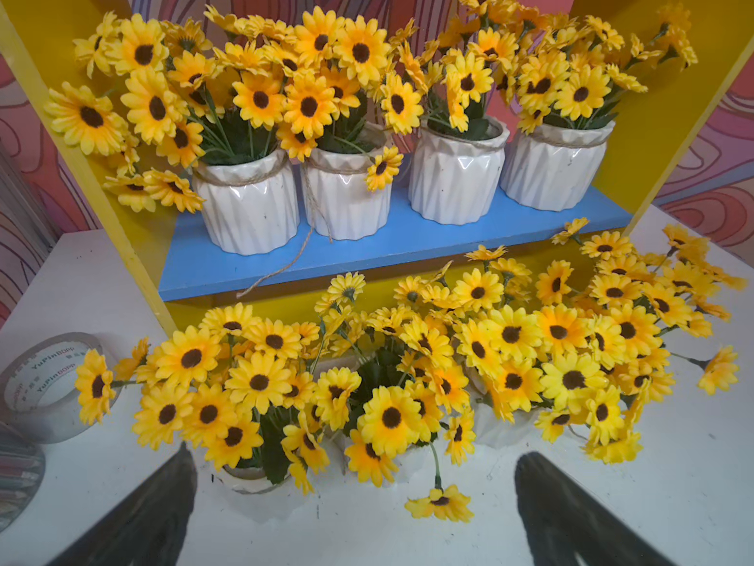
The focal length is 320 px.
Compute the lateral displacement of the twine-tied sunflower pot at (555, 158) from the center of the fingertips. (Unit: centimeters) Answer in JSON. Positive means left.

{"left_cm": -20.5}

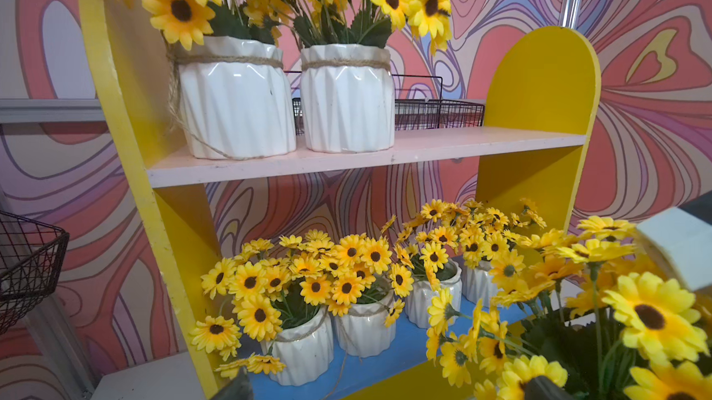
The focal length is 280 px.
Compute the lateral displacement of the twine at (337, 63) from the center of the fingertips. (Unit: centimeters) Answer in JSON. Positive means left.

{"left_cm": 4.1}

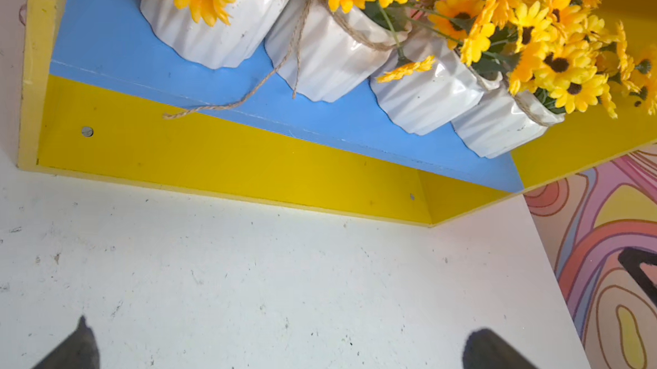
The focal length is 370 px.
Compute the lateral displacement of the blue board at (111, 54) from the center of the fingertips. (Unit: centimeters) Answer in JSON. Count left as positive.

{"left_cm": 9.9}

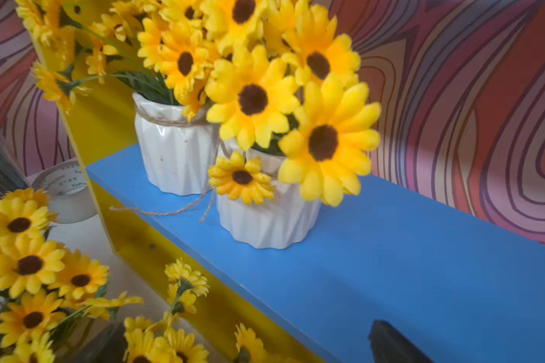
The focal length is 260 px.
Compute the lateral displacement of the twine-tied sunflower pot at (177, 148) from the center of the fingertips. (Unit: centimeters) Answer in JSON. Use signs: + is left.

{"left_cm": 6.5}

